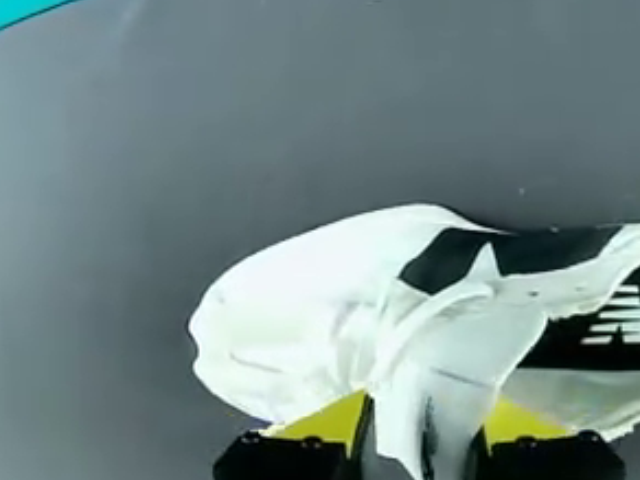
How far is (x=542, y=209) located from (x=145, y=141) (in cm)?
24.4

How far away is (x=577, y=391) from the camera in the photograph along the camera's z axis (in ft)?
0.61

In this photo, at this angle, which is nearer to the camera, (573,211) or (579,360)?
(579,360)

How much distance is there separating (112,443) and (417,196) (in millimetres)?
280

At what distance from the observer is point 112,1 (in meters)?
0.29

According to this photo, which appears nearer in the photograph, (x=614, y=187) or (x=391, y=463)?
(x=614, y=187)

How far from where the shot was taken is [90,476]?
30.7 centimetres

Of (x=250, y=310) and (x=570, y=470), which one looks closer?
(x=570, y=470)

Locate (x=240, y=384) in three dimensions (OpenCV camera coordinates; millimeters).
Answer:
(-40, 67, 210)

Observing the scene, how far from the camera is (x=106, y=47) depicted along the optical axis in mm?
289

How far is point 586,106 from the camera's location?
0.725 feet

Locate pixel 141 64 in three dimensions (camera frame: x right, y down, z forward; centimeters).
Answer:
(-12.6, -11.4, 28.2)

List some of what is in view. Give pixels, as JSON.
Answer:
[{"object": "tongue", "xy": [426, 349]}]

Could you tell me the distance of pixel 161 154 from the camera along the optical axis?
0.914ft

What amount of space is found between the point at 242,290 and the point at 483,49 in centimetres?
18.2

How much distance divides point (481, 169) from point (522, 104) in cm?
4.5

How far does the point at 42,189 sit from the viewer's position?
1.000 feet

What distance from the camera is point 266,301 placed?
20.6 centimetres
